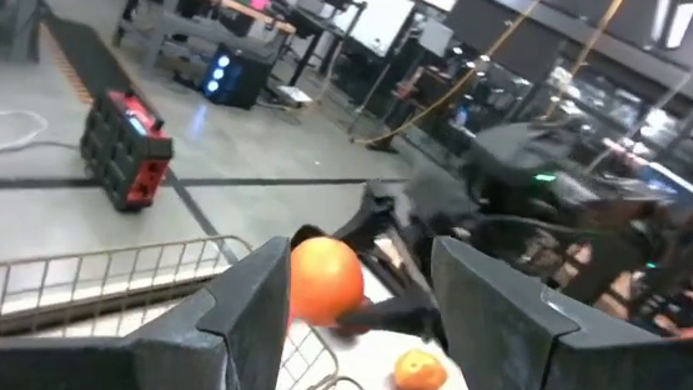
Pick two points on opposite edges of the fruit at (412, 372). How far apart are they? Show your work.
Actual size ≈ 8.6 cm
Edges: (393, 372), (446, 372)
Size in the image = 446 - 393 = 53 px
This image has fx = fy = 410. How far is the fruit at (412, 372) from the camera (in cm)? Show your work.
Depth = focal length * actual size / size in the image = 410 * 8.6 / 53 = 66.5 cm
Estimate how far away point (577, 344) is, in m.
0.055
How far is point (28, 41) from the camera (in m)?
2.464
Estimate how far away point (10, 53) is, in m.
2.436
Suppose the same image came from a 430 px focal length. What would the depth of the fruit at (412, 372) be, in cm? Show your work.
Depth = focal length * actual size / size in the image = 430 * 8.6 / 53 = 69.8 cm
